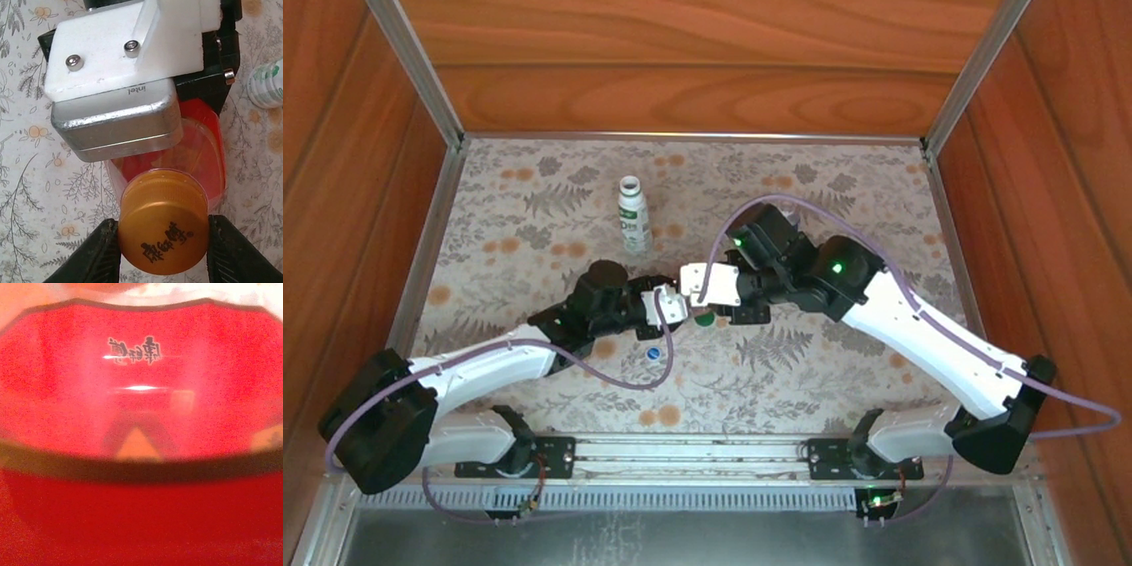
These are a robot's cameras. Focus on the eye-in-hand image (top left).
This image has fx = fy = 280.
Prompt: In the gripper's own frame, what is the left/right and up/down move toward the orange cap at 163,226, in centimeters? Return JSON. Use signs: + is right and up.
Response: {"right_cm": 0.0, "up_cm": 0.7}

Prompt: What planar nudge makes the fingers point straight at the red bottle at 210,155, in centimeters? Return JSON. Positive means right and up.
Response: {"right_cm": 2.2, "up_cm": 0.7}

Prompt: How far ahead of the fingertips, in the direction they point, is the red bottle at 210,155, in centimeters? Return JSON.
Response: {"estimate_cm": 3.8}

